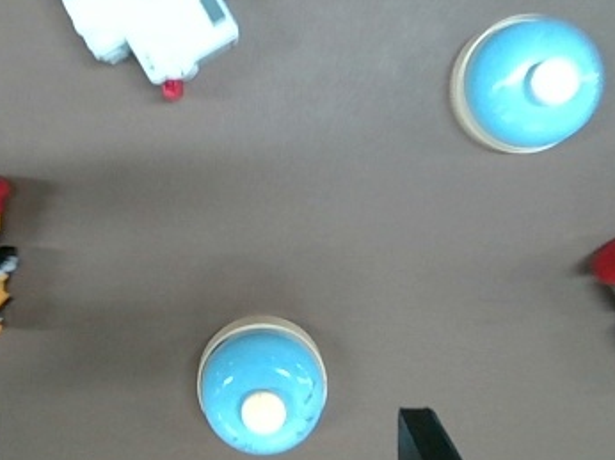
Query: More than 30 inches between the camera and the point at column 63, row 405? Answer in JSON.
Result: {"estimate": false}
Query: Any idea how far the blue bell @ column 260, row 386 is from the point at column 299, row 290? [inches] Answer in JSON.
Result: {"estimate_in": 2.1}
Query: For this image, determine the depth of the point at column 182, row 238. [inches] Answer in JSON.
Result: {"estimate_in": 13.3}
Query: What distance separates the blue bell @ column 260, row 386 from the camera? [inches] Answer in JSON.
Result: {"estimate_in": 12.6}
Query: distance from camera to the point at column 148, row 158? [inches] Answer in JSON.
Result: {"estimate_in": 13.0}
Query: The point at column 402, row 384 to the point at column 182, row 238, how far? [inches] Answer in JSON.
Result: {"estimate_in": 5.3}
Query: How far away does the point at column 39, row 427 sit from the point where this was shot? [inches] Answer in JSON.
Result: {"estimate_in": 13.7}
